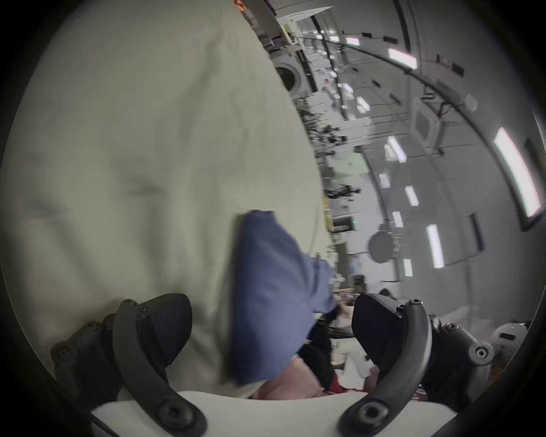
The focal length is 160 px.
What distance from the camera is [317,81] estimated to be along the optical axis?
4.535 ft

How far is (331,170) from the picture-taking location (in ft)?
17.599

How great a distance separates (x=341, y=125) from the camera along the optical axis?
6232 mm

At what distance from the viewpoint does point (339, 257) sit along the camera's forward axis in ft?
12.069

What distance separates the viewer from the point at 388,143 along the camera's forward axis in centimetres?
622.0

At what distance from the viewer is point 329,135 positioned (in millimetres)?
4841

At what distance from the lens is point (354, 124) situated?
5945mm

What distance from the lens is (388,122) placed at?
5245 mm

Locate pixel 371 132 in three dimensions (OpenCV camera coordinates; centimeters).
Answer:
(459.9, -405.8, 595.3)

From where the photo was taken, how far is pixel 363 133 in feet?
20.031
